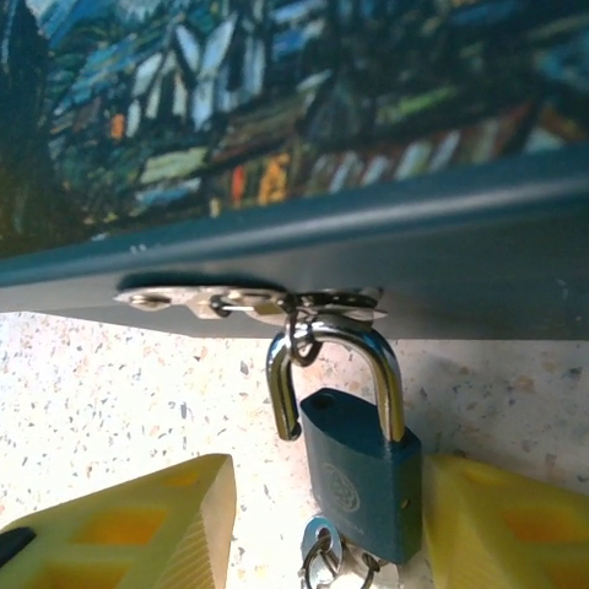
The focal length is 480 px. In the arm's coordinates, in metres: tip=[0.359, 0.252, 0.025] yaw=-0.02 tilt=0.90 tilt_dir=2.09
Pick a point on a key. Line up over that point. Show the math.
Key: at (322, 542)
Spot straight below the gripper: (328, 477)
Gap right in the image ~ -0.011 m
Gap up in the image ~ -0.015 m
Image right, in the arm's axes = (cos(yaw), sin(yaw)) = (cos(-0.02), sin(-0.02)) = (1.000, -0.020)
Image up, in the arm's axes = (-sin(yaw), cos(yaw)) = (0.020, 1.000)
Move = gap right * image right + gap up * image up = -0.011 * (1.000, -0.020) + (-0.015) * (0.020, 1.000) = (-0.011, -0.015) m
Target = tip + move = (0.359, 0.252) + (-0.011, -0.015) = (0.348, 0.237) m
Length of the move = sqrt((-0.011)**2 + (-0.015)**2) = 0.019 m
Already lined up (within 0.02 m)? 0.019 < 0.02, so yes
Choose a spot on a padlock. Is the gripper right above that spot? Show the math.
Padlock: at (362, 471)
Spot straight below the gripper: (328, 477)
Gap right in the image ~ 0.014 m
Gap up in the image ~ 0.002 m
Image right, in the arm's axes = (cos(yaw), sin(yaw)) = (cos(-0.02), sin(-0.02)) = (1.000, -0.020)
Image up, in the arm's axes = (-sin(yaw), cos(yaw)) = (0.020, 1.000)
Move = gap right * image right + gap up * image up = 0.014 * (1.000, -0.020) + 0.002 * (0.020, 1.000) = (0.014, 0.002) m
Target = tip + move = (0.359, 0.252) + (0.014, 0.002) = (0.373, 0.254) m
Length of the move = sqrt(0.014**2 + 0.002**2) = 0.014 m
Lined up (within 0.02 m)? 0.014 < 0.02, so yes
